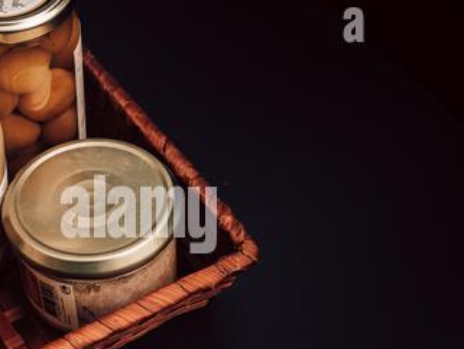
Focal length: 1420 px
How far is the apricot fruit inside jar at (23, 74) from where the picture was taken?
A: 69.2 cm
B: 31.9 cm
C: 150.1 cm
Answer: A
What distance separates the apricot fruit inside jar at (23, 74) from the metal screw lid at (51, 209)?
A: 6.8 cm
B: 2.7 cm
C: 1.7 cm
D: 4.3 cm
Answer: A
If I'm looking through this camera, how far away is the metal screw lid at (51, 209)?
A: 283.9 cm
B: 68.3 cm
C: 139.3 cm
Answer: B
the depth at pixel (22, 73)?
A: 34.0 cm
B: 69.1 cm
Answer: B
